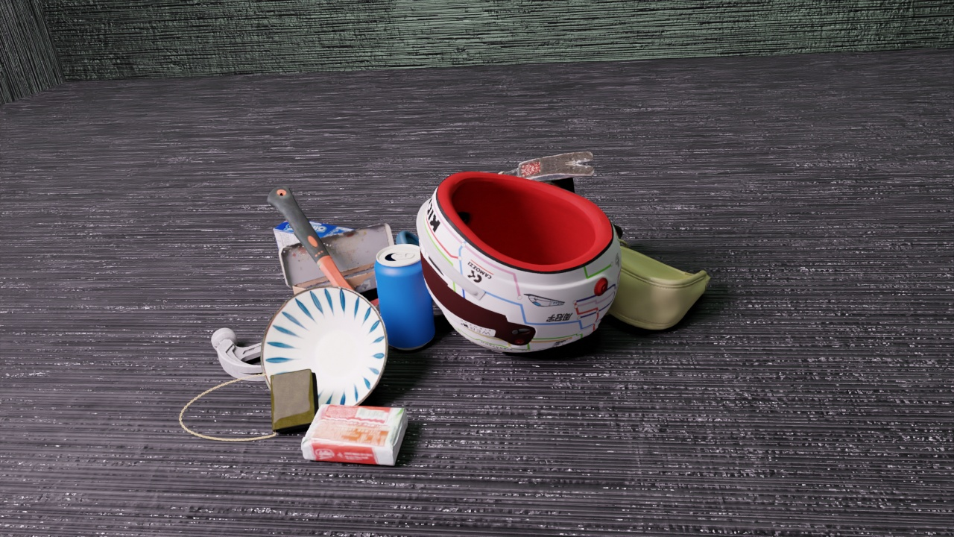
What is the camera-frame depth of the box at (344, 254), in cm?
116.8
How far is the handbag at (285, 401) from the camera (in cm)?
88.3
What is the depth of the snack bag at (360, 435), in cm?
83.9
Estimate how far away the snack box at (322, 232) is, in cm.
131.6
